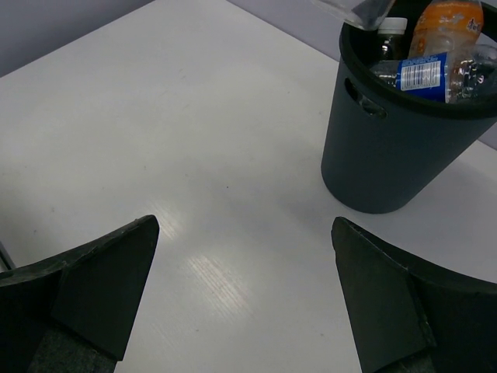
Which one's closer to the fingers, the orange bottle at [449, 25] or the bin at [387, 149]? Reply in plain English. The bin is nearest.
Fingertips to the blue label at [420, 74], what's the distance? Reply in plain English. 243 mm.
